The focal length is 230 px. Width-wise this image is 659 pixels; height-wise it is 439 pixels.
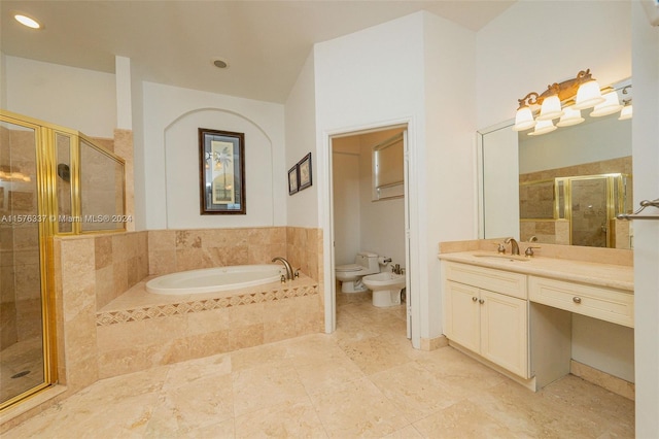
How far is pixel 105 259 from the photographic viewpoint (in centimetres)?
186

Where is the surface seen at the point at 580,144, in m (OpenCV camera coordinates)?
(1.71, -0.51, 1.59)

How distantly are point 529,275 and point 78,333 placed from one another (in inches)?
117

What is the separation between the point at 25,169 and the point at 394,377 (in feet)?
9.63

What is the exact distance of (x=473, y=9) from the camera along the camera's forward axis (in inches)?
75.9

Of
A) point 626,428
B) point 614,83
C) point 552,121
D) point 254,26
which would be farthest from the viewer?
point 254,26

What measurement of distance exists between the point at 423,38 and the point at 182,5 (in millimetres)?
1937

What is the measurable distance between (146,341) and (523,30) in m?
3.81

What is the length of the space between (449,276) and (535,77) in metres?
1.68

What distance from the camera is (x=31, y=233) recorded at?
1.59 m

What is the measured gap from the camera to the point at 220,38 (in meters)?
2.18

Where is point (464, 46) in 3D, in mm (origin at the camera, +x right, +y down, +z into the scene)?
(1231, -1568, 2121)

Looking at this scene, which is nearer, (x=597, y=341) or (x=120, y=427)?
(x=120, y=427)

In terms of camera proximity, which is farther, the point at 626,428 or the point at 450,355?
the point at 450,355

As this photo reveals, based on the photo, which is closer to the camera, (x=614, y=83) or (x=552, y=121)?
(x=614, y=83)

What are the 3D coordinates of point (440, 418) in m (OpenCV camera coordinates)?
(0.60, 1.09, 1.27)

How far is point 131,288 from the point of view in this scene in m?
2.27

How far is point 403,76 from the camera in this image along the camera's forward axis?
1995 mm

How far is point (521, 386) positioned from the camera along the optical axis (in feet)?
4.94

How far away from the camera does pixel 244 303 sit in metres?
2.05

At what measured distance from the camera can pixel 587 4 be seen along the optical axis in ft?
4.98

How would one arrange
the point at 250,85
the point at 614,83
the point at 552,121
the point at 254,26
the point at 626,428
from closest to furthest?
the point at 626,428, the point at 614,83, the point at 552,121, the point at 254,26, the point at 250,85

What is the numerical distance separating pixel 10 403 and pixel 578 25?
4.23m
